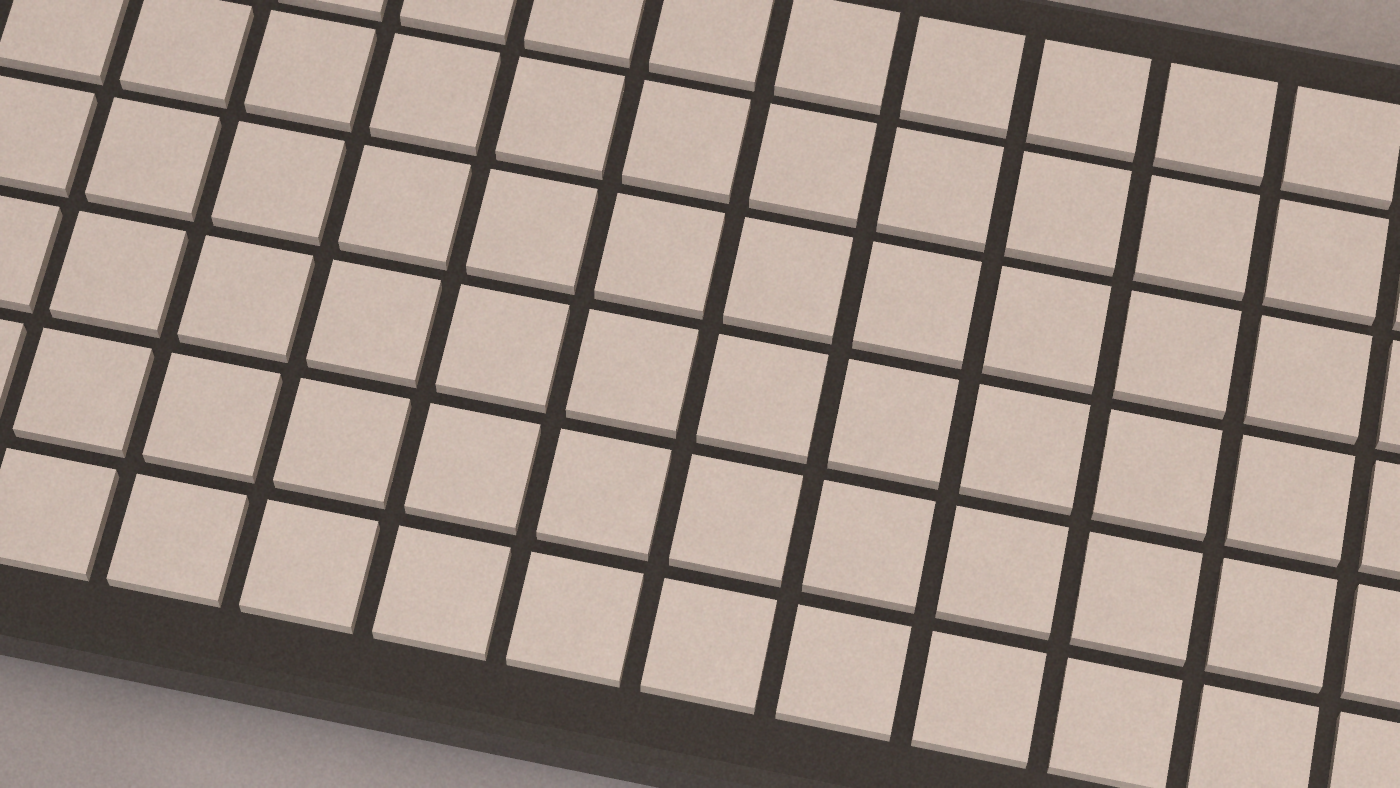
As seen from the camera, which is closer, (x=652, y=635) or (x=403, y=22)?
(x=652, y=635)

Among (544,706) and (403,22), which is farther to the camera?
(403,22)

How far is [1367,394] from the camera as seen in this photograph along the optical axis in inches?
19.66

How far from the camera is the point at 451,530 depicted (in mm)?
490

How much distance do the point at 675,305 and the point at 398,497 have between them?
0.159ft

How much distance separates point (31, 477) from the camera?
1.606 ft

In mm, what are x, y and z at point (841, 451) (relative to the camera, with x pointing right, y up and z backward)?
(20, -8, -492)

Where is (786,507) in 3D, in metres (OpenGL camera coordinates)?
(0.012, -0.016, -0.489)

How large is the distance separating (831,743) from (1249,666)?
0.059 metres

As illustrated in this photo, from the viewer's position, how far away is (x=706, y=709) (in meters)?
0.480

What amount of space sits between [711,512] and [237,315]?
0.074 meters

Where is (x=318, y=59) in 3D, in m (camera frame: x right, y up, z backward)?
(-0.057, 0.050, -0.516)

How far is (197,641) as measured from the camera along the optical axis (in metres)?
0.483

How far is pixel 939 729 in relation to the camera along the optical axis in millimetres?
476

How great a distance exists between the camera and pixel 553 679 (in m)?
0.482

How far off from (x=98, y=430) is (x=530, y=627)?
6.8cm

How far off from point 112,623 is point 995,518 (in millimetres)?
124

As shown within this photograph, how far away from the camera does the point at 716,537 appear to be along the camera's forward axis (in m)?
0.487

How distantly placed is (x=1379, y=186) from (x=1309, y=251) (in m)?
0.015

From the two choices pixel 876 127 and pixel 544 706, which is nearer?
pixel 544 706

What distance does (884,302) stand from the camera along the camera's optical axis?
50.1 cm
